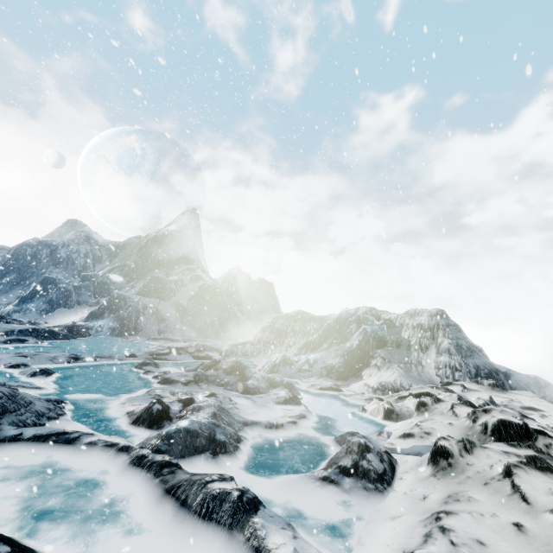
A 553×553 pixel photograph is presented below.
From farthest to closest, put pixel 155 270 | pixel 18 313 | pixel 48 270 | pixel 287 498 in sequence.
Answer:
1. pixel 48 270
2. pixel 155 270
3. pixel 18 313
4. pixel 287 498

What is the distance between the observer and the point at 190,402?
842 cm

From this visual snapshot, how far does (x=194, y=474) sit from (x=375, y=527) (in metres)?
2.96

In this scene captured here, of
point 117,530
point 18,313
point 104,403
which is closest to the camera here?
point 117,530

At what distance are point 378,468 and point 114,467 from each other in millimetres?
4984

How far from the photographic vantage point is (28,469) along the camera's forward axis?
492cm

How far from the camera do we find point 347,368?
705 inches

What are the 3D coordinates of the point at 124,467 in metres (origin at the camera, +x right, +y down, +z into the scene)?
(-2.73, 3.43, 4.98)

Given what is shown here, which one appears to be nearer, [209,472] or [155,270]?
[209,472]

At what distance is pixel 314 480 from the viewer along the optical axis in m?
5.17

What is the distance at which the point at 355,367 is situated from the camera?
18.1 meters

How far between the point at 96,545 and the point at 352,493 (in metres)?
3.92

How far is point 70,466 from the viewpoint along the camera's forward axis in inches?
200

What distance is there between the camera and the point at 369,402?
480 inches

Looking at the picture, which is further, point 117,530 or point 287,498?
point 287,498

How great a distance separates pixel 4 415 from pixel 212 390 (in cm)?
636

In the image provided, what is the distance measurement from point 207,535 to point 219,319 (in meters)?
45.0

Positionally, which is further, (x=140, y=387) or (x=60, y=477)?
(x=140, y=387)

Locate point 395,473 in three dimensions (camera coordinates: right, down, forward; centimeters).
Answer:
(248, 410, 577)

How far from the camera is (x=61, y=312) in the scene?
4147cm

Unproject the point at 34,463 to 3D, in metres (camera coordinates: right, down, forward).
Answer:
(-4.42, 3.43, 5.06)

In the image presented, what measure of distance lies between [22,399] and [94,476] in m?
3.39

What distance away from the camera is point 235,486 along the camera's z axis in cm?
423
